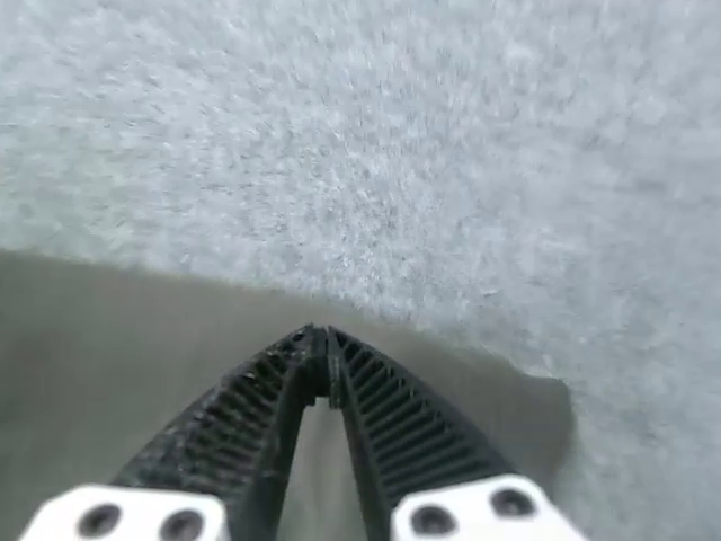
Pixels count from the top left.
Q: What's the z-distance of the surface at column 437, row 177 from the camera? I need it in inches. A rough figure will do. Number only.
A: 8
Q: What is the distance between the camera and the surface at column 232, row 154? I need it in inches. A rough figure will do. Number only.
A: 8
Q: Estimate depth: the surface at column 579, row 267. I need it in inches. A rough figure will do. Number only.
A: 8
Q: Could you check if the surface at column 588, row 472 is closer to the camera than 4 inches? Reply YES or NO.
A: NO
Q: What's the as-the-crow-flies distance from the surface at column 379, row 346 to the surface at column 437, row 177? I need it in inches. A rough figure will do. Number only.
A: 3
Q: What distance separates the surface at column 588, row 472 from the surface at column 216, row 303? I need it in inches. A rough figure will do. Number only.
A: 6
Q: What's the depth to the surface at column 216, row 303? I need it in inches. A rough figure will do. Number only.
A: 8
Q: From this vantage point, how far off is the surface at column 379, row 346? I need it in inches. A rough figure will do. Number only.
A: 8
